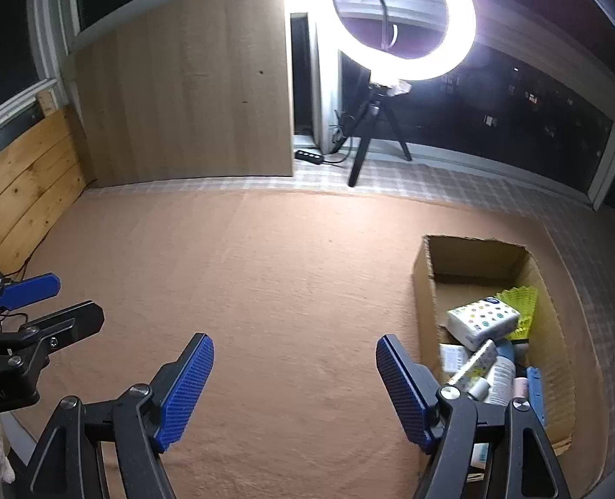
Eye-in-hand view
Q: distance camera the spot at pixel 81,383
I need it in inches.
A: 8.5
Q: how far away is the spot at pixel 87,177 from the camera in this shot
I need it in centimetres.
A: 56.4
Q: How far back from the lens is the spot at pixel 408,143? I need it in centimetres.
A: 55.7
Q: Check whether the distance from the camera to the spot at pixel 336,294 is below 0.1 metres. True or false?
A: False
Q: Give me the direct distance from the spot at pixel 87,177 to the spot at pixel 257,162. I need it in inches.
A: 21.3
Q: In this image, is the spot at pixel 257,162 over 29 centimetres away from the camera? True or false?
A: True
